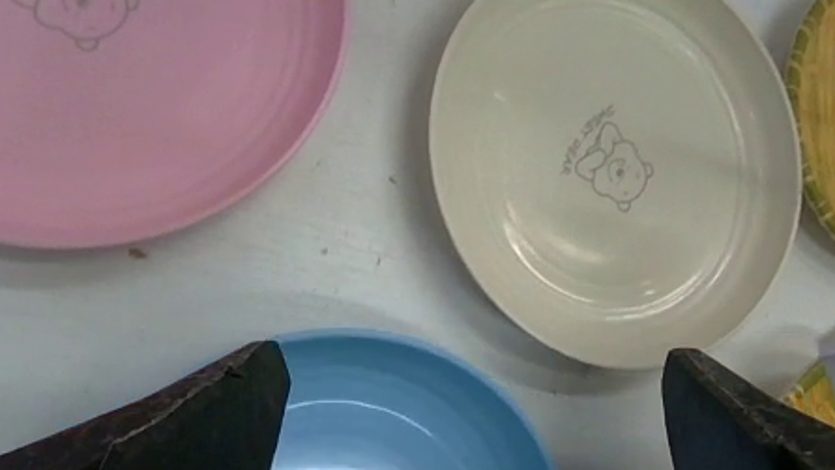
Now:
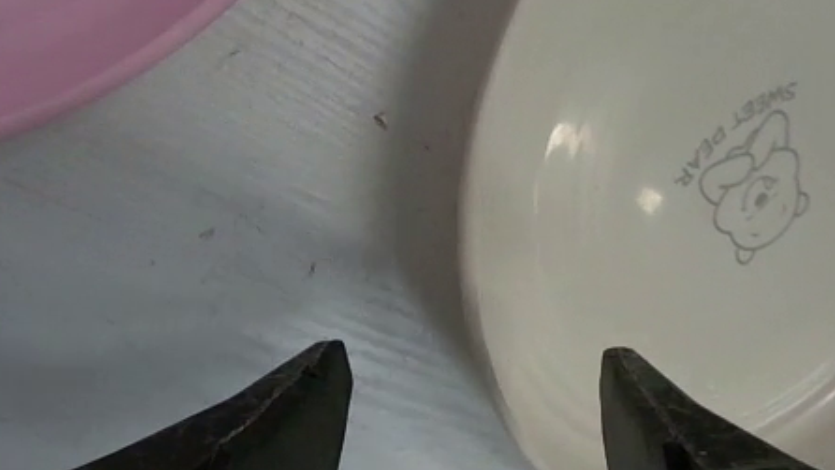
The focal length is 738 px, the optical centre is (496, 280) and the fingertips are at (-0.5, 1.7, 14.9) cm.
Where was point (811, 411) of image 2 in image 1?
[702, 293]
